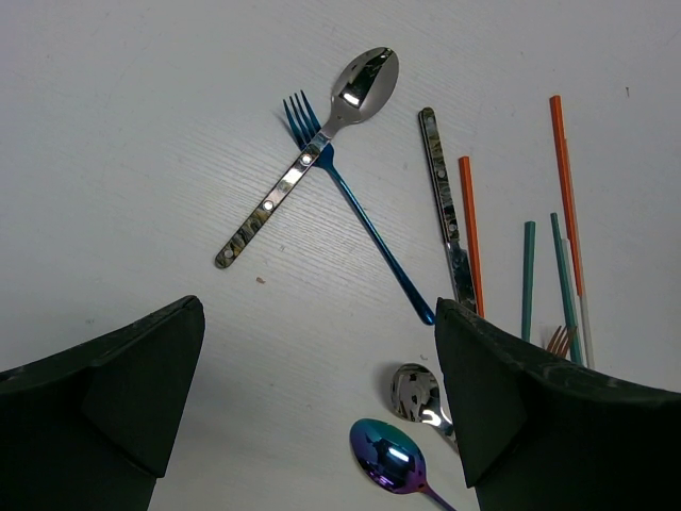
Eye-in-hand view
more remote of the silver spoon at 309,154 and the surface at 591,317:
surface at 591,317
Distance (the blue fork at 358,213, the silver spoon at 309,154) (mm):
61
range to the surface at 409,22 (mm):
357
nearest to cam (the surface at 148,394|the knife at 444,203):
surface at 148,394
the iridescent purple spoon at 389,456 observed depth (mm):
326
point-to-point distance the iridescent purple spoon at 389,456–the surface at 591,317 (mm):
234
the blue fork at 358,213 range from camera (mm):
340
